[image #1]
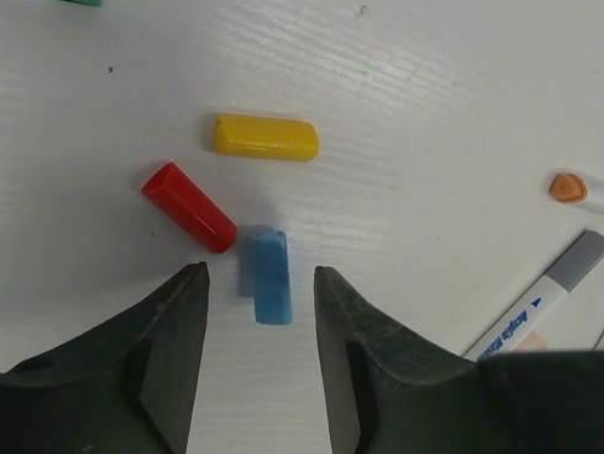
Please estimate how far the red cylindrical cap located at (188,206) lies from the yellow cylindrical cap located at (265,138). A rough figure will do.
Approx. 3cm
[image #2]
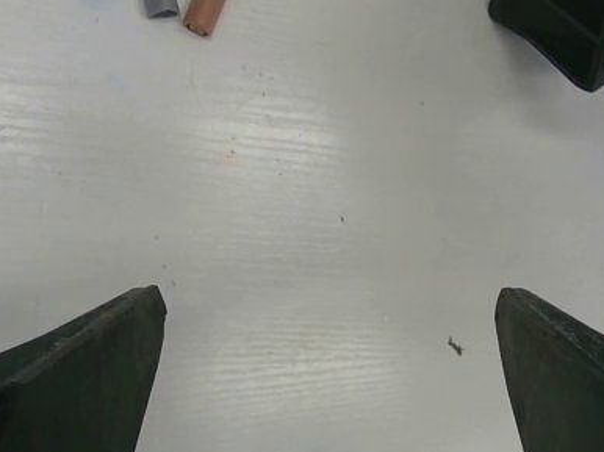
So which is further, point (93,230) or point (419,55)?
Point (419,55)
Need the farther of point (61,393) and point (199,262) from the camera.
Point (199,262)
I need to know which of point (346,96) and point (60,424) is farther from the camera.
Point (346,96)
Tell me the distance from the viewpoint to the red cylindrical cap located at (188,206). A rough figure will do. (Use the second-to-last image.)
Approx. 14cm
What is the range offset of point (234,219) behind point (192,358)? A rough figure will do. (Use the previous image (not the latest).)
Approx. 4cm
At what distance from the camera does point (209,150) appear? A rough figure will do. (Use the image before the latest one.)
Approx. 14cm
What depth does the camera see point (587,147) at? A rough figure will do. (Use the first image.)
Approx. 21cm
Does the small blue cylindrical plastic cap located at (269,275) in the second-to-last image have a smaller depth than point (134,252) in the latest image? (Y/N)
Y
